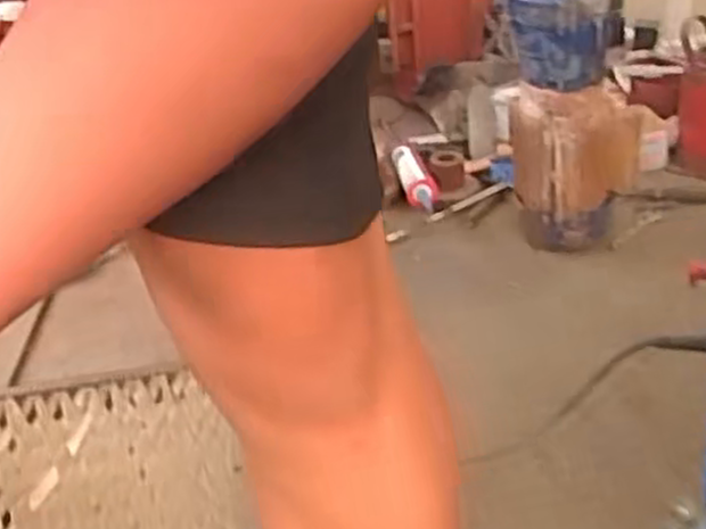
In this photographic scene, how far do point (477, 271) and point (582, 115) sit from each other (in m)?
0.34

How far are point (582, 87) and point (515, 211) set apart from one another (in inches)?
10.97

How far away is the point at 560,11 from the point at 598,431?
0.62 metres

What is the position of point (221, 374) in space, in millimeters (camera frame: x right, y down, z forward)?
(-64, 55, 457)

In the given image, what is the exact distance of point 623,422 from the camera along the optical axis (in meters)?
1.12

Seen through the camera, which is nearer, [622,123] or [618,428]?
[618,428]

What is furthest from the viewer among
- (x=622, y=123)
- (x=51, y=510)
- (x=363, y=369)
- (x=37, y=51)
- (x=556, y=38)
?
(x=622, y=123)

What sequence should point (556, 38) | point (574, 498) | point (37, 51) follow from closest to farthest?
1. point (37, 51)
2. point (574, 498)
3. point (556, 38)

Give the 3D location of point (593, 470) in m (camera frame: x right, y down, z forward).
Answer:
(0.293, 0.250, 1.078)

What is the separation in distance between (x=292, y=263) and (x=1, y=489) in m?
0.43

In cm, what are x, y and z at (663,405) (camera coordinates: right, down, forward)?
(39.4, 18.0, 111.8)

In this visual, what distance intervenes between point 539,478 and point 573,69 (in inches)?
25.04

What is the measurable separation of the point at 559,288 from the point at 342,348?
1.08 metres

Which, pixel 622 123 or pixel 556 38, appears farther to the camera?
pixel 622 123

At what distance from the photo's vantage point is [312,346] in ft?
1.42

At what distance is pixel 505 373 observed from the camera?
1442mm

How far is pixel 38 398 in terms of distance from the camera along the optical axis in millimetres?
810

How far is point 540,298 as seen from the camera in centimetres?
148.0

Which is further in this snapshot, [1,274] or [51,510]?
[51,510]

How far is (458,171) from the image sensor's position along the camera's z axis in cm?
168.9

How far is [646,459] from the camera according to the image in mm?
1080

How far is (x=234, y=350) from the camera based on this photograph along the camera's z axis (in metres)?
0.44

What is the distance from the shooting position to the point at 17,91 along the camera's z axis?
1.188 feet
